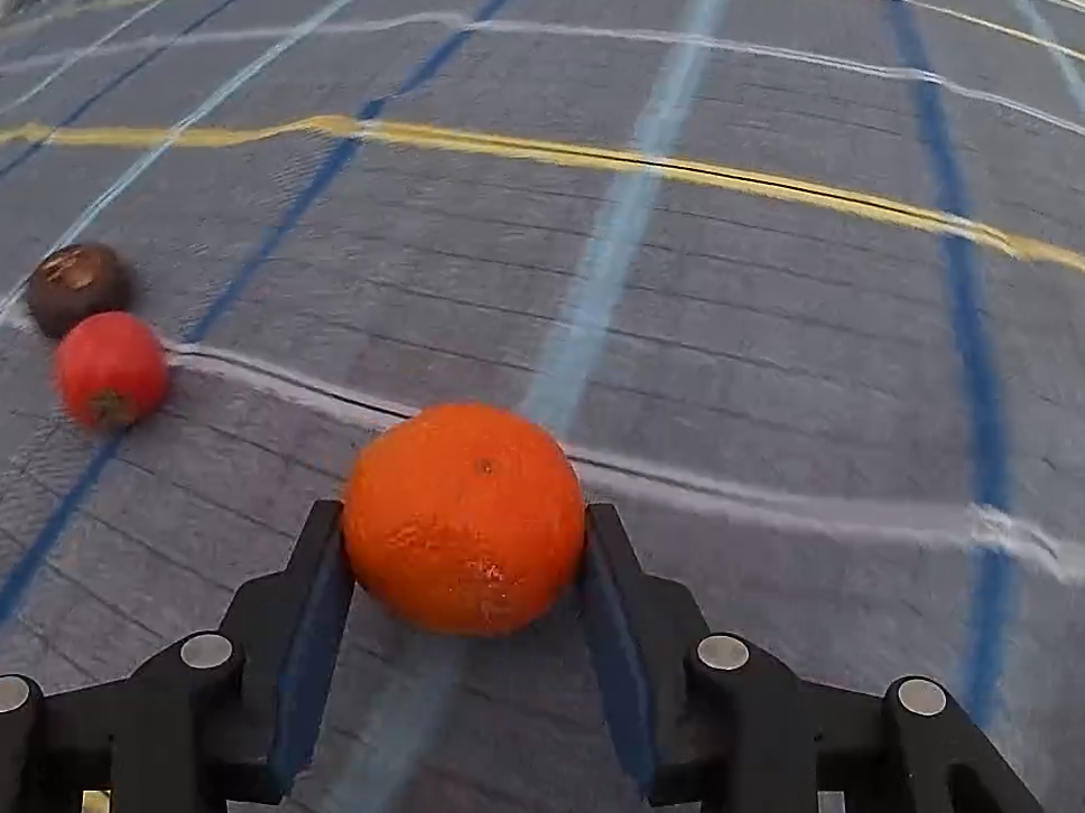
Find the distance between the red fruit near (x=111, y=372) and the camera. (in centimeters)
15.7 cm
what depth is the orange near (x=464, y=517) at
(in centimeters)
10.0 cm
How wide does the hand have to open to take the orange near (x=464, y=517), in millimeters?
39 mm
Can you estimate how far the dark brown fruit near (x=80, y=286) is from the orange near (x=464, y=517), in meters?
0.154 m
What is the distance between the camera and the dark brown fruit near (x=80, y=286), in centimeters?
19.0 cm
